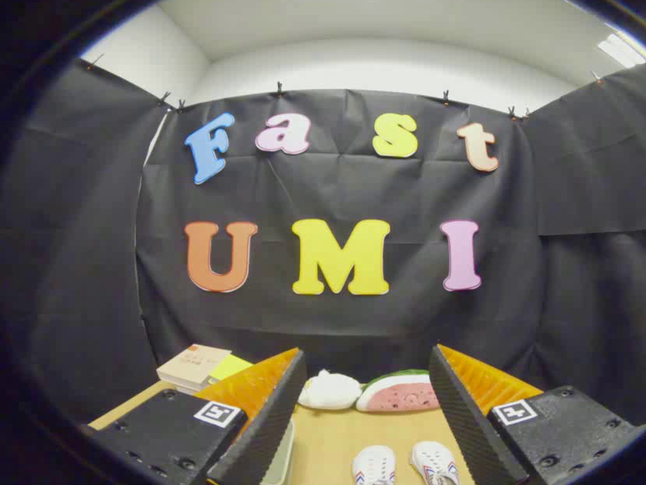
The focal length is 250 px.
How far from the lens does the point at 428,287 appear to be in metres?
0.797

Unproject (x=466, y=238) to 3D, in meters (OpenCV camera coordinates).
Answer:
(0.516, -0.019, 0.807)

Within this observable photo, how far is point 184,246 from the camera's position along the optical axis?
0.872 meters

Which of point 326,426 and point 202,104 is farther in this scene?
point 202,104

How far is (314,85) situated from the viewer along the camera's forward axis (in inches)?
36.96

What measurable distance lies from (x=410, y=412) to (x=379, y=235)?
651 mm

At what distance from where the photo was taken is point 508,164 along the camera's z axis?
830 mm

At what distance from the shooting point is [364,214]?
846mm

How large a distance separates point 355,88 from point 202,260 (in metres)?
1.041

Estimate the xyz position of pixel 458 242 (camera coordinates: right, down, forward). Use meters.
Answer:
(0.482, -0.002, 0.807)

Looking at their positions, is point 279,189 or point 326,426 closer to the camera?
point 326,426

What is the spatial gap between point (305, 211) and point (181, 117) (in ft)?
2.870

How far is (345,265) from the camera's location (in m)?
0.831

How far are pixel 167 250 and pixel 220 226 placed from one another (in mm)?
265

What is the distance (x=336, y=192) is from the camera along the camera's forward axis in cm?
86.0

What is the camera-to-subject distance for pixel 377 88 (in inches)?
36.50

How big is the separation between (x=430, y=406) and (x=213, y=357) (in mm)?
640

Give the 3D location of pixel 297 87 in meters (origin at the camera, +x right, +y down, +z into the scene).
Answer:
(-0.159, -0.810, 0.938)

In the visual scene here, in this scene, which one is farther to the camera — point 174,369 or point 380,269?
point 380,269

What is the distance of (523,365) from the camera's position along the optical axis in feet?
2.345

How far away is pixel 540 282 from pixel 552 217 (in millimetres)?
336
